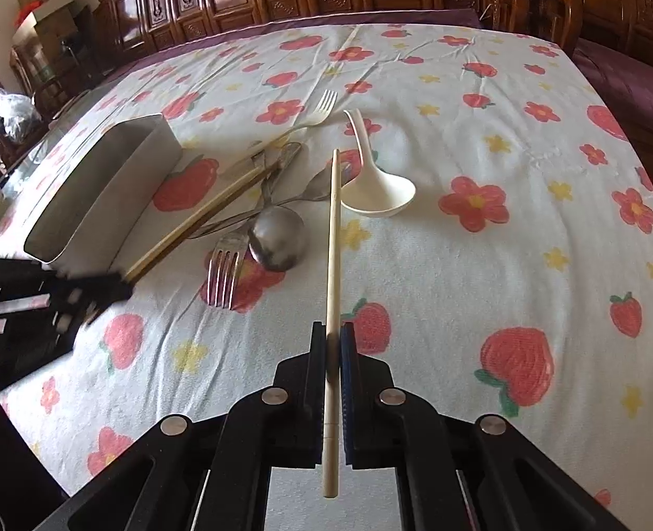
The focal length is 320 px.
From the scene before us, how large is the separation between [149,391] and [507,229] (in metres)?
0.279

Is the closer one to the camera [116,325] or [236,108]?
[116,325]

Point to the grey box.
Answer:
(93, 194)

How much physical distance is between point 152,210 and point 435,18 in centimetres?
100.9

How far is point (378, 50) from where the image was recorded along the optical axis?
41.0cm

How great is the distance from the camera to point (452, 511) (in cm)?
4.4

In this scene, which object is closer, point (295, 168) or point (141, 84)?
point (295, 168)

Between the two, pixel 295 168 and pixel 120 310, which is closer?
pixel 120 310

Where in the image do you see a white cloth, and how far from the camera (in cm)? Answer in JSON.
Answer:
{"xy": [491, 277], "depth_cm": 19.0}

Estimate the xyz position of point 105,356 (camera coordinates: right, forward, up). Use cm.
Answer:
(-17.9, 21.0, -7.5)

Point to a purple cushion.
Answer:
(649, 109)

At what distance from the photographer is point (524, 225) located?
0.205 meters

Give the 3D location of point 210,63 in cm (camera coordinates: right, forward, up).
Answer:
(-23.5, 52.2, 39.8)

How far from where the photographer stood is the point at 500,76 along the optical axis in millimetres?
326

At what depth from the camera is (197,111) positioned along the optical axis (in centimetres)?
39.6

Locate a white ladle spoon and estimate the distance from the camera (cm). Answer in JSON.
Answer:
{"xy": [375, 197], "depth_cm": 23.5}

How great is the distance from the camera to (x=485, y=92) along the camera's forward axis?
30.7cm

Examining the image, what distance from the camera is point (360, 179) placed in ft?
0.800

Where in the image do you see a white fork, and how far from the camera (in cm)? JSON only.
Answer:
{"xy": [318, 109], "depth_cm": 33.1}

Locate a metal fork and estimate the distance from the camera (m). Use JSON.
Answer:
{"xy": [225, 267], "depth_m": 0.218}

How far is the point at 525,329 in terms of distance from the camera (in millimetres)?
167

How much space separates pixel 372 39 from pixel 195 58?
406 millimetres

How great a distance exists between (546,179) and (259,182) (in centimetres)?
25.5
